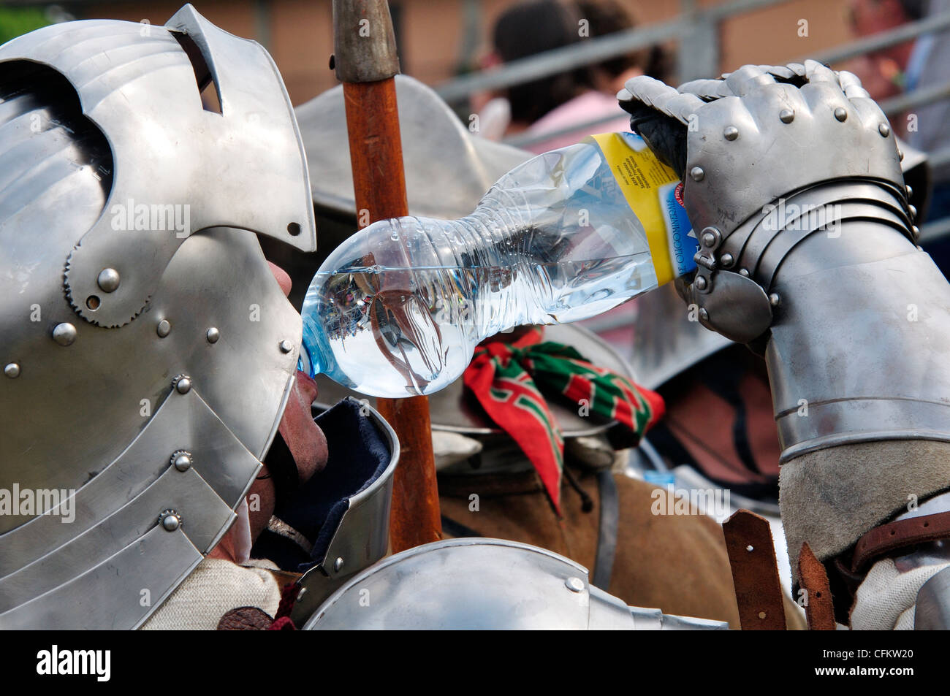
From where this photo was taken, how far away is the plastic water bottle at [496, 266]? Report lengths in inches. 37.9 inches
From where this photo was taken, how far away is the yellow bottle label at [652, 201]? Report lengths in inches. 33.8 inches
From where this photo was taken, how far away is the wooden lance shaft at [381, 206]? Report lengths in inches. 36.8 inches
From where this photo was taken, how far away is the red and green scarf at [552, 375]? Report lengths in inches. 46.3 inches
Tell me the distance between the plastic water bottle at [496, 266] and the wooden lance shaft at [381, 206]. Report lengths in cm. 8.3 centimeters
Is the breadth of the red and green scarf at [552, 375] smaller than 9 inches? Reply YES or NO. YES
